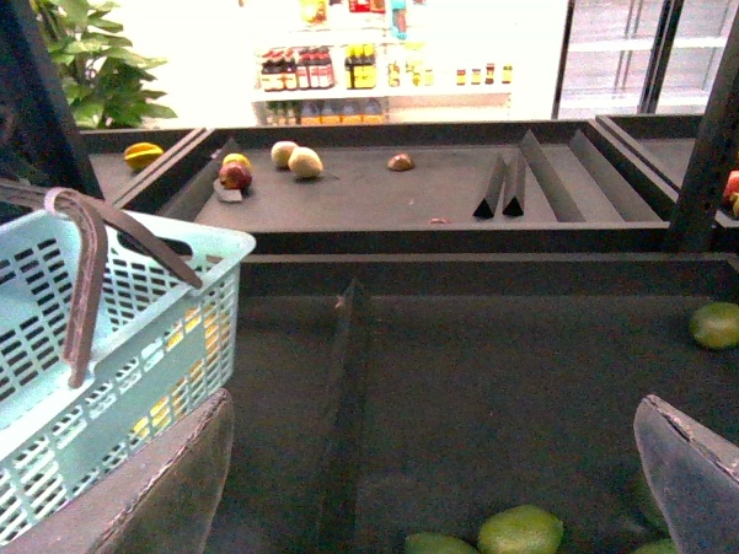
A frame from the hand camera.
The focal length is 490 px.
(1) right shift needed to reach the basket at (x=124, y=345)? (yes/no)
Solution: no
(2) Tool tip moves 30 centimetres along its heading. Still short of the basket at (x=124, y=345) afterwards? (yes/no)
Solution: no
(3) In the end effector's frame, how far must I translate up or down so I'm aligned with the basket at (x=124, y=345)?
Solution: 14.6 centimetres down
